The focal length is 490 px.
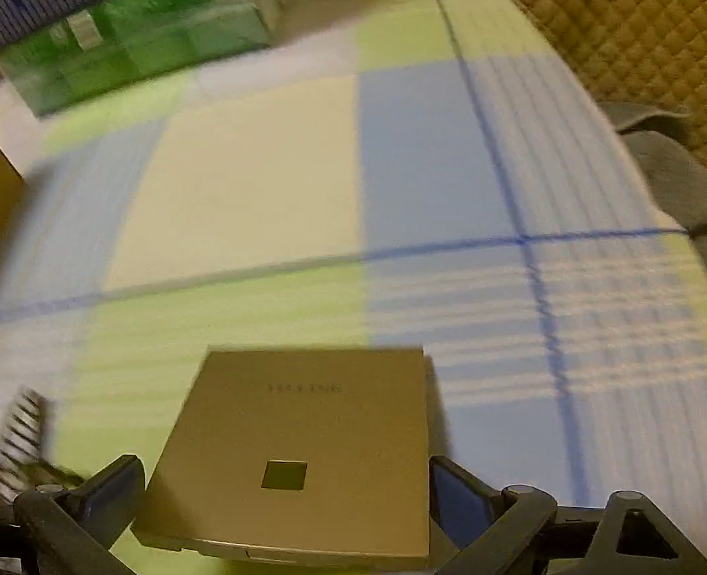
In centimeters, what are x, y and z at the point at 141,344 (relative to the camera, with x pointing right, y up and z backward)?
(-10.3, -2.6, -22.6)

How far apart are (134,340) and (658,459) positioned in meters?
0.240

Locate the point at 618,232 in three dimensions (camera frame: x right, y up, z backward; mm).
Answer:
(130, 29, -218)

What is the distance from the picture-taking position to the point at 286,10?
438mm

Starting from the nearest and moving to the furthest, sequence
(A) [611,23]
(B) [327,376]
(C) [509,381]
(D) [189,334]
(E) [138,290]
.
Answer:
(B) [327,376] < (C) [509,381] < (D) [189,334] < (E) [138,290] < (A) [611,23]

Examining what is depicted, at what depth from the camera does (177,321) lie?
23.0 centimetres

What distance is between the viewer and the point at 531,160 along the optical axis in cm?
25.6

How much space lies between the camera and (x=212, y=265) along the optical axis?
24.8 cm

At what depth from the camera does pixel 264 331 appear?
21.8 cm

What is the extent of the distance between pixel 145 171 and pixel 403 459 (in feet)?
0.896

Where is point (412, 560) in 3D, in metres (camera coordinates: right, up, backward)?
(0.016, -0.065, -0.107)

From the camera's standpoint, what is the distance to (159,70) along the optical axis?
393mm

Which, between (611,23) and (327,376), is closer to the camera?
(327,376)

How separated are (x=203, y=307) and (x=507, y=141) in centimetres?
18.9

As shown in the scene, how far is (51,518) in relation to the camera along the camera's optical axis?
0.069 m

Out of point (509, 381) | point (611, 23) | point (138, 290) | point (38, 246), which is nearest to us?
point (509, 381)

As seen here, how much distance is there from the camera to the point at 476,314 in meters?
0.205

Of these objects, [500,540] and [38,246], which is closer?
[500,540]

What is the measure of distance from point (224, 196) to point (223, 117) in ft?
0.290

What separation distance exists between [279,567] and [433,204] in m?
0.180

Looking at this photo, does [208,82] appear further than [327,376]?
Yes

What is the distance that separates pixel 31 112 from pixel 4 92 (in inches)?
6.63

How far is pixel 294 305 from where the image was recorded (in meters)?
0.224
